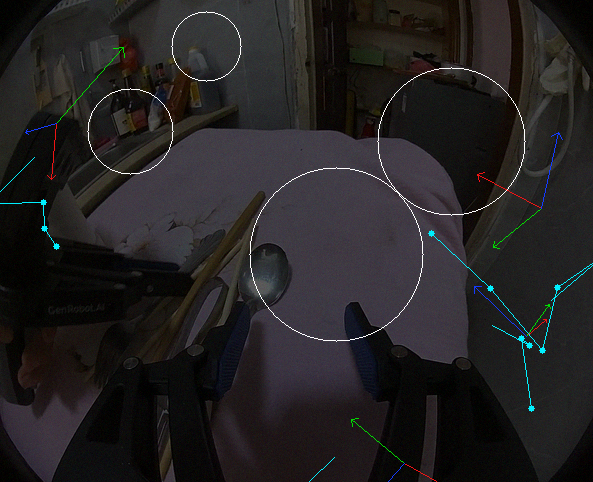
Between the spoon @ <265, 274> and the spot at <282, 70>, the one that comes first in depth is the spoon @ <265, 274>.
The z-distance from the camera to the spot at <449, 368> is 0.063 m.
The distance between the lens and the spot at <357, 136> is 1.481 m.
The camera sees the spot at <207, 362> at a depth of 0.072 m.
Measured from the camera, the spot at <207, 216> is 0.217 m away.
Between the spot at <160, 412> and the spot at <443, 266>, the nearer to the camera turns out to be the spot at <160, 412>.
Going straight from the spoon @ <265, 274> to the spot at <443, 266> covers 0.138 m.
